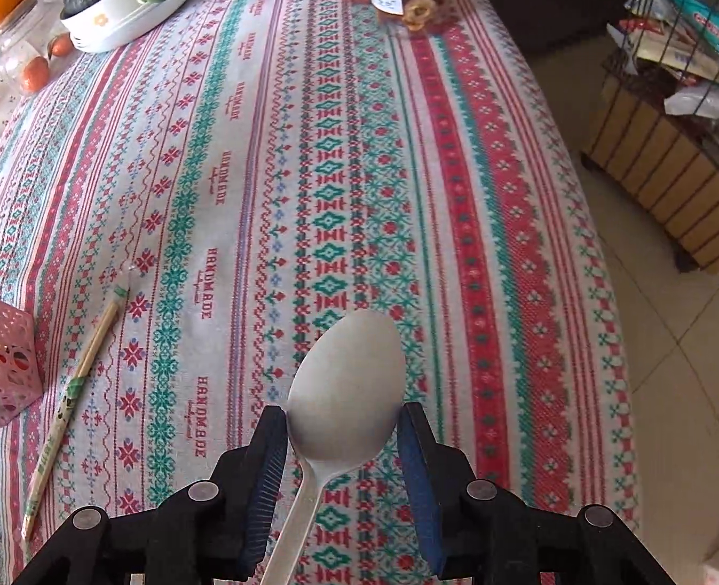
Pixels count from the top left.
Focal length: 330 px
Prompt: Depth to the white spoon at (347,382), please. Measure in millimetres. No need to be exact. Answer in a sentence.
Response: From the viewpoint of this photo, the white spoon at (347,382) is 112 millimeters away.

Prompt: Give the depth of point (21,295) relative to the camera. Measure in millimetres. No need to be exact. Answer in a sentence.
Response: Measured from the camera, point (21,295) is 232 millimeters away.

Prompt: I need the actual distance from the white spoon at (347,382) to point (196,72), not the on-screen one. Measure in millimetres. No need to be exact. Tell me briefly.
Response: Straight-line distance, the white spoon at (347,382) to point (196,72): 309 millimeters.

